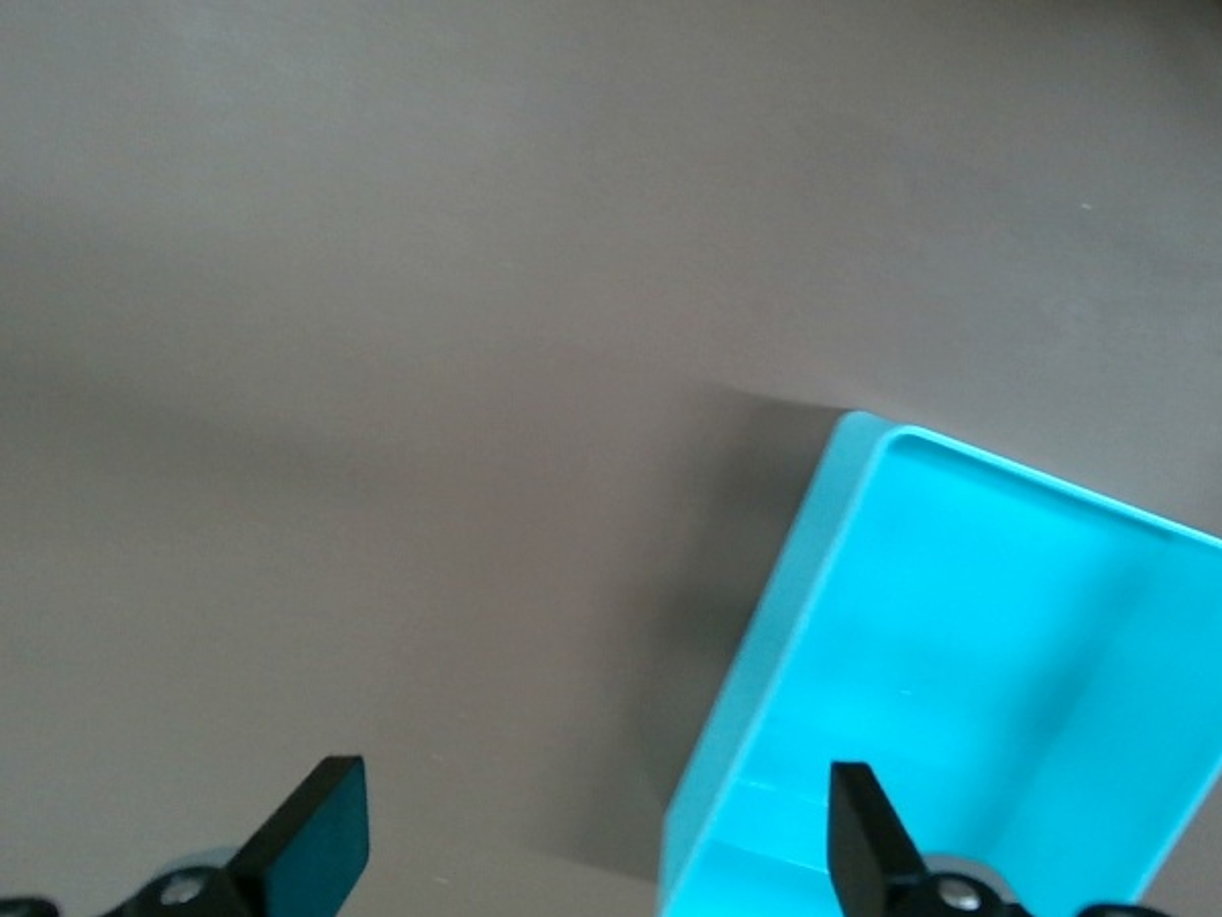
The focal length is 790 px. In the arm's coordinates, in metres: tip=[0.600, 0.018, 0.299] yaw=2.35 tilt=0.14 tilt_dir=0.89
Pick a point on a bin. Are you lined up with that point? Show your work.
Bin: pixel (764, 634)
Spot straight below the gripper: (624, 465)
Error right in the picture ≈ 0.077 m
Error up in the picture ≈ -0.087 m
Picture right, in the arm's axes = (cos(yaw), sin(yaw)) = (cos(2.35), sin(2.35)) = (-0.703, 0.711)
Picture up, in the arm's axes = (-sin(yaw), cos(yaw)) = (-0.711, -0.703)
Move = error right × picture right + error up × picture up = 0.077 × (-0.703, 0.711) + (-0.087) × (-0.711, -0.703) = (0.008, 0.116) m
Target = tip + move = (0.600, 0.018) + (0.008, 0.116) = (0.608, 0.134) m
Distance to move = √(0.008² + 0.116²) = 0.116 m
Lined up (within 0.02 m)? 0.116 ≥ 0.02, so no
